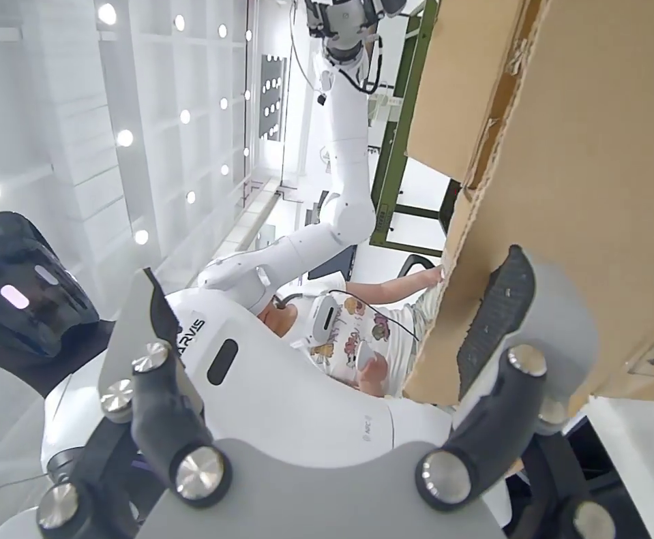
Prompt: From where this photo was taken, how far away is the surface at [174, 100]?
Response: Roughly 5465 millimeters from the viewpoint.

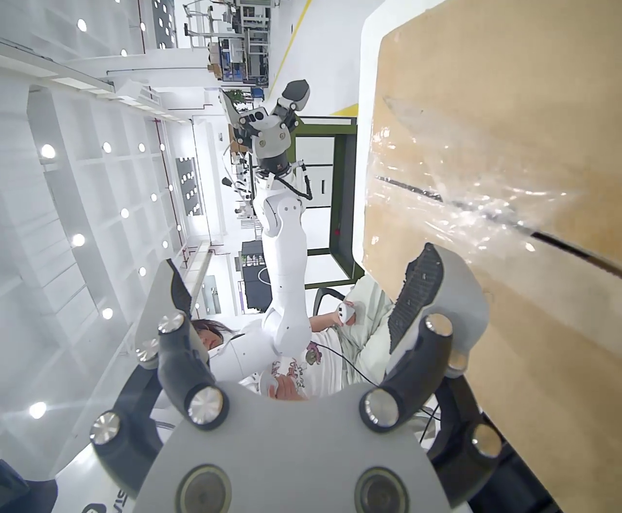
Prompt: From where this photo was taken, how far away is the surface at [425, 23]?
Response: Roughly 138 millimeters from the viewpoint.

